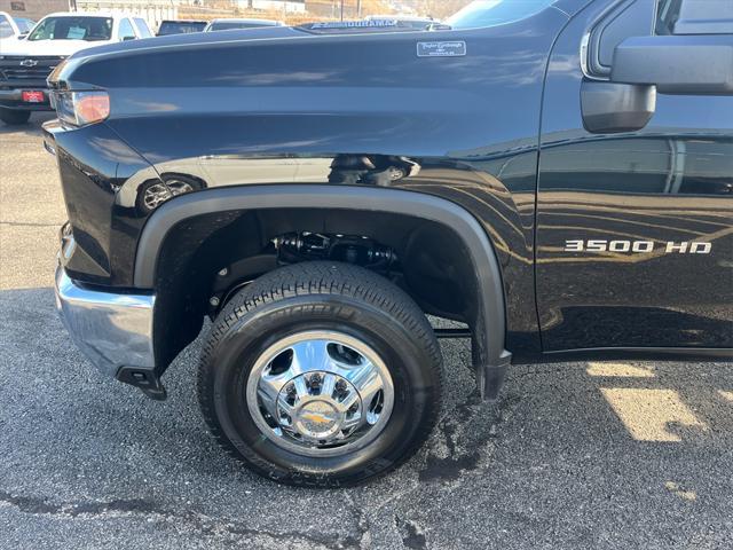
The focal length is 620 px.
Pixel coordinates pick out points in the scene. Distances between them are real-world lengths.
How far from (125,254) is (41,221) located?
4.11 m

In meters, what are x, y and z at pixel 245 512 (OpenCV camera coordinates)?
(-0.45, 0.89, 2.30)

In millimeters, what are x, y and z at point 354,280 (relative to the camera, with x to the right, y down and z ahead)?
(-42, 18, 2172)

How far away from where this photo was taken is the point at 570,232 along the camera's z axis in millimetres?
1984

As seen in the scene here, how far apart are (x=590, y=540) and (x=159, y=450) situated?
5.70 feet

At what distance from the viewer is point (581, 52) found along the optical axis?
6.15 ft

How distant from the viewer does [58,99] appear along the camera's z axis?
2176 millimetres

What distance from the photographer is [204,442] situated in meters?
2.68

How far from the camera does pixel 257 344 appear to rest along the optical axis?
7.16 ft

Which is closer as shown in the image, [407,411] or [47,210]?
[407,411]

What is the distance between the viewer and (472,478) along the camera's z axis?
2.48m

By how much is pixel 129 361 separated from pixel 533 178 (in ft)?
5.00

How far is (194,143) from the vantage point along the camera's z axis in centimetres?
195

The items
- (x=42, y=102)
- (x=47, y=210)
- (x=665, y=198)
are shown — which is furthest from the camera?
(x=42, y=102)

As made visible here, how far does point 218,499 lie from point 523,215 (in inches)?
61.0

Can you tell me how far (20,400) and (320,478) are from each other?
1602 mm

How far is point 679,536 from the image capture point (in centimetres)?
219

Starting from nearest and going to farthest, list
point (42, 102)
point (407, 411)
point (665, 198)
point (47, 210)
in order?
point (665, 198), point (407, 411), point (47, 210), point (42, 102)

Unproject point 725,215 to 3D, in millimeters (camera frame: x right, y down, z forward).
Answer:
(1138, -187, 1952)

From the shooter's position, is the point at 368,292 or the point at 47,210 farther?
the point at 47,210

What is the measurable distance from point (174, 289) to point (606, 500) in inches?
71.6

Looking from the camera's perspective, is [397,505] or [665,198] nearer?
[665,198]

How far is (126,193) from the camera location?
1998 mm
